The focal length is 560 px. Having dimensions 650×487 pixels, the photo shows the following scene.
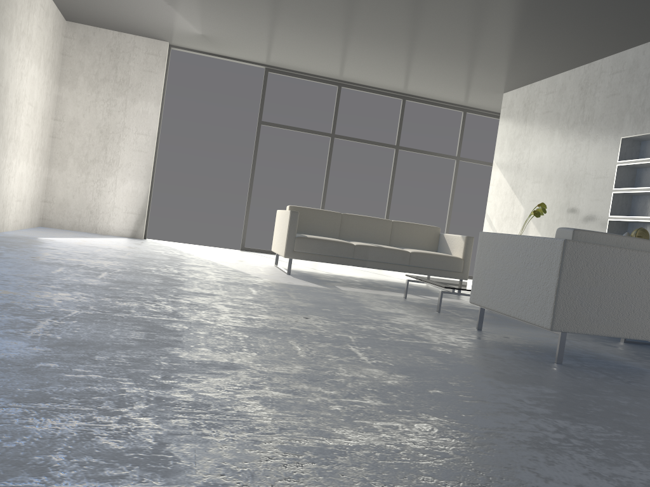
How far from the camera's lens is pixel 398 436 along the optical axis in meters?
1.42

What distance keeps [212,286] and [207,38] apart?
13.5ft

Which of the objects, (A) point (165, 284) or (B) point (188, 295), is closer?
(B) point (188, 295)

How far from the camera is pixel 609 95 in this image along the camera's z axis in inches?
211

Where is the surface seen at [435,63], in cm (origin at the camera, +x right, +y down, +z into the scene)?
(126, -205, 642)

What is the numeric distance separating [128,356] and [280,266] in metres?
3.98

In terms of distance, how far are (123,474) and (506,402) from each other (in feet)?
4.25

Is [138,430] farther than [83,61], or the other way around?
[83,61]

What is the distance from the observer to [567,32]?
501 centimetres

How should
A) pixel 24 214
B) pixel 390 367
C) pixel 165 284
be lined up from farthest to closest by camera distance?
pixel 24 214
pixel 165 284
pixel 390 367

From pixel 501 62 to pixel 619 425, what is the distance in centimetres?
505

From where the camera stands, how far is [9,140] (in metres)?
5.27

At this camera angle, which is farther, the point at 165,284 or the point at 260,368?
the point at 165,284

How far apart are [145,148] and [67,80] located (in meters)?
1.18

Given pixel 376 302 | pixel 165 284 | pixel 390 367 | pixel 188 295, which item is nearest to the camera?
pixel 390 367

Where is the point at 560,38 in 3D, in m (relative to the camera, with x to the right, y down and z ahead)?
(2.16, -1.88, 5.16)

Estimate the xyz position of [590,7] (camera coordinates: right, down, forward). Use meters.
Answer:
(2.10, -1.87, 4.45)

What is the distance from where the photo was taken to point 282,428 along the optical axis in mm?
1362

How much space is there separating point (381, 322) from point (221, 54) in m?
5.29

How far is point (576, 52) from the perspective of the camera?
18.0ft

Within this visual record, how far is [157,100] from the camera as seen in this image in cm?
706

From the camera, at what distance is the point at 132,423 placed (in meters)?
1.26

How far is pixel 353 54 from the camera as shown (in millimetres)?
6489
